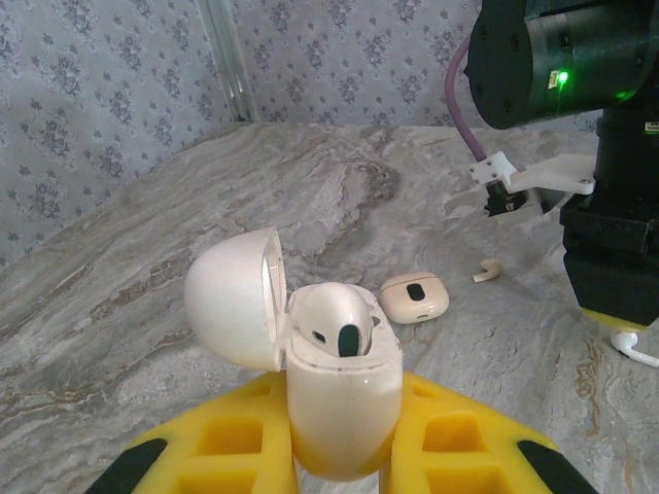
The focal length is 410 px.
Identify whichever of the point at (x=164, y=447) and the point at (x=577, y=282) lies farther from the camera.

The point at (x=577, y=282)

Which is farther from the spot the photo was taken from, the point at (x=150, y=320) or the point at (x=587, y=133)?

The point at (x=587, y=133)

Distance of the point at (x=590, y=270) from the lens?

23.9 centimetres

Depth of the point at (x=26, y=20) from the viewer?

50.1 centimetres

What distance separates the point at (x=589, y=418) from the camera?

24.9 centimetres

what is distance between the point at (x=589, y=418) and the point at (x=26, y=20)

71.6 centimetres

